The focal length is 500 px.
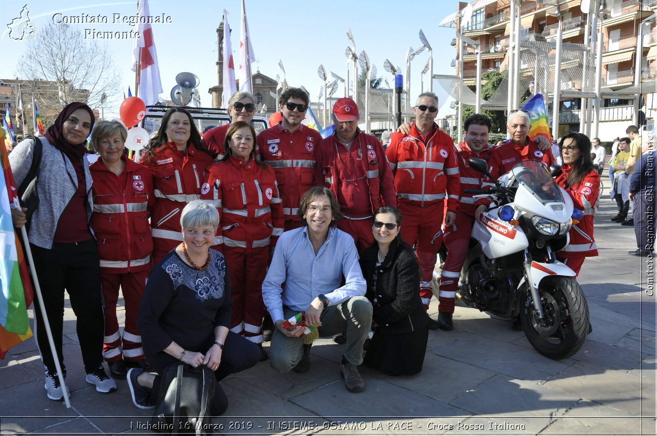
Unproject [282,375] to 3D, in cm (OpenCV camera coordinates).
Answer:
(-34, 117, 371)

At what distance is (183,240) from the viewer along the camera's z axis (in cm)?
353

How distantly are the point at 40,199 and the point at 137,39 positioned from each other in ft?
25.9

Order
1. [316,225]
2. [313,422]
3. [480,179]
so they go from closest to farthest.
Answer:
[313,422]
[316,225]
[480,179]

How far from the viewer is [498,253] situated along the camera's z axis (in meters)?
4.32

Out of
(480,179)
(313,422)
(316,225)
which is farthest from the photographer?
(480,179)

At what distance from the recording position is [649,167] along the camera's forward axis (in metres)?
6.22

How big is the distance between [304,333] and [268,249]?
1.03 meters

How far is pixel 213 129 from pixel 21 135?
67.7 ft

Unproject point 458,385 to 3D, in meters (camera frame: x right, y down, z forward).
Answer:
(0.90, 1.17, 3.50)

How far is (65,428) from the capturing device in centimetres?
295

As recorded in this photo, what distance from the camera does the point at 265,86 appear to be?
7619cm

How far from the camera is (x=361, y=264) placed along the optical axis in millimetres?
3896

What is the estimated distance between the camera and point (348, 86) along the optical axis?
26578 mm

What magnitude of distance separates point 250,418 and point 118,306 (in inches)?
126

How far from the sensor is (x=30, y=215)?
3221 millimetres

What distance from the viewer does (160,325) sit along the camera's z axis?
3.04m

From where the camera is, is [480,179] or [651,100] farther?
[480,179]

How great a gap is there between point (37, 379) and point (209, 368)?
5.29ft

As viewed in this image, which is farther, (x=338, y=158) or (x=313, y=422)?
(x=338, y=158)

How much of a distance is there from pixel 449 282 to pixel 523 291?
80 centimetres

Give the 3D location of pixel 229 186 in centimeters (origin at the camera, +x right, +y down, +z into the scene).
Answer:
(-77, -25, 392)
